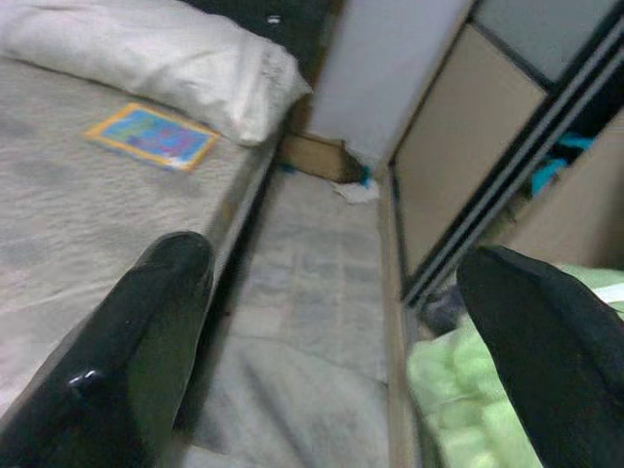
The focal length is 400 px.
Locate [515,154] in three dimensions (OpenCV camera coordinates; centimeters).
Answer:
(43.0, -17.8, 88.1)

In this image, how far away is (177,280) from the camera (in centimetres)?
7.5

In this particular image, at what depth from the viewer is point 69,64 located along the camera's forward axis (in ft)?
2.75

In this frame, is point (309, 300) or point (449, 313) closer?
point (449, 313)

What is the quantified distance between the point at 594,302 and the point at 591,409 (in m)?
0.02

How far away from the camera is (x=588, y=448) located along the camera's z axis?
63 mm

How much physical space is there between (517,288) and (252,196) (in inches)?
33.01

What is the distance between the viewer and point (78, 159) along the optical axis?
2.180ft

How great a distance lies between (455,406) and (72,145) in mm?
824

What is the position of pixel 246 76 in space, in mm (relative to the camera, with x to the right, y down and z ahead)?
(-157, -339, 848)

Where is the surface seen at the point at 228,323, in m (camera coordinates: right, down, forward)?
(-0.239, 0.230, 1.045)

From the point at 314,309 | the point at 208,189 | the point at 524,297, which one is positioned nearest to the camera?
the point at 524,297

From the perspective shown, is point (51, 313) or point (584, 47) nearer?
point (51, 313)

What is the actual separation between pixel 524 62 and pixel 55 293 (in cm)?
107.6

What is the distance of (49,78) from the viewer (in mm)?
828

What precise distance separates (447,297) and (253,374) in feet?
1.75

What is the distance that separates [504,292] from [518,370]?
0.052ft

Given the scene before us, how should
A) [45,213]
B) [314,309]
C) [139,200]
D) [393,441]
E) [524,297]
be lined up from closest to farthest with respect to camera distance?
[524,297]
[45,213]
[139,200]
[393,441]
[314,309]

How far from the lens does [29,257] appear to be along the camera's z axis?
0.50m

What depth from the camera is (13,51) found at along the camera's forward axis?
2.696ft

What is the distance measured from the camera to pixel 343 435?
3.054 feet

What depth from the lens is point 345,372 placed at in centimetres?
105.8

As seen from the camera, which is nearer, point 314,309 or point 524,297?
point 524,297
